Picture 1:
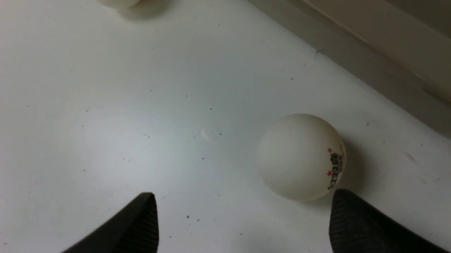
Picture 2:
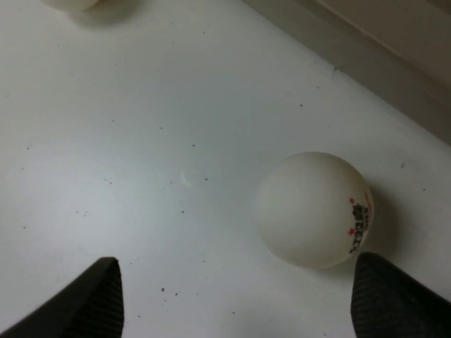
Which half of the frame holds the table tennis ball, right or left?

right

